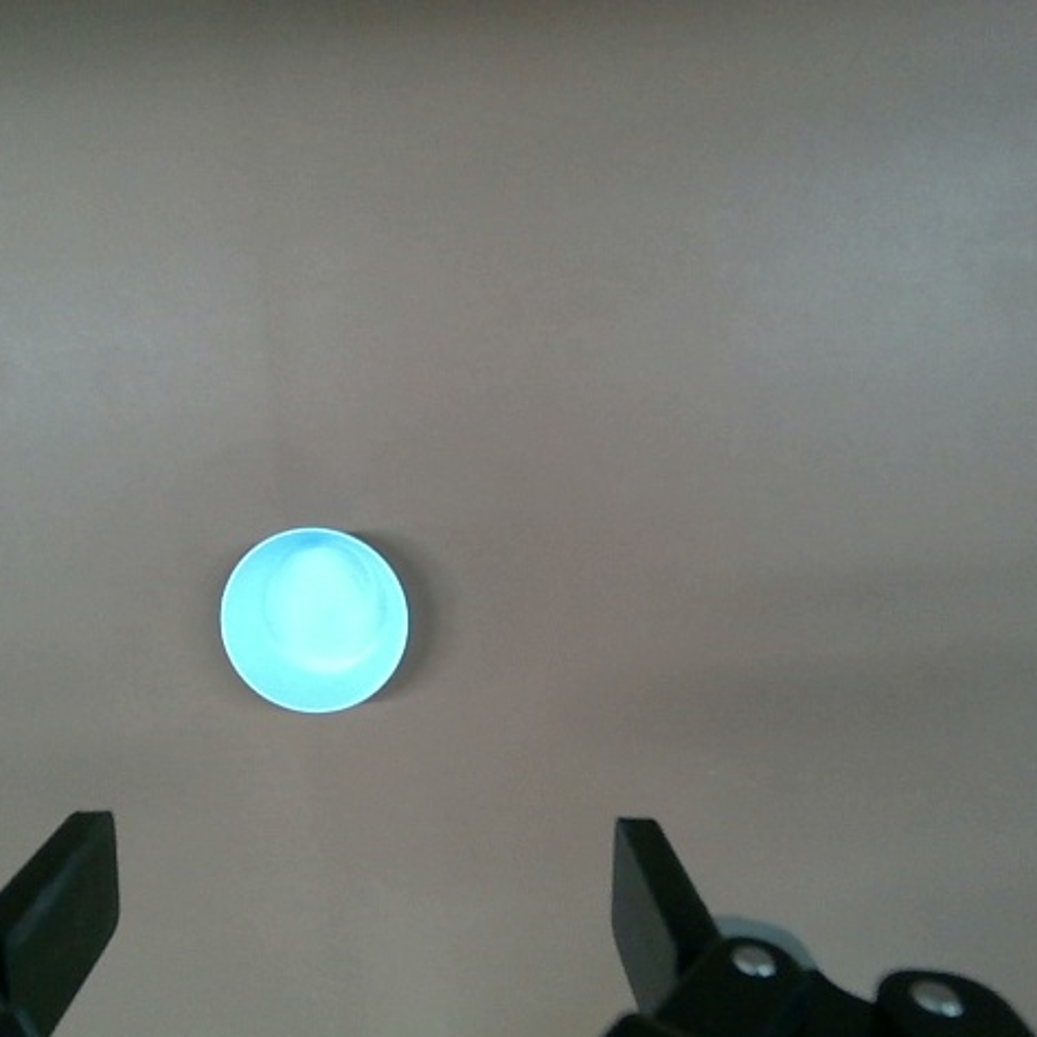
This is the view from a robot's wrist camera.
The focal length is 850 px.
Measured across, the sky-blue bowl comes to 4.8 inches.
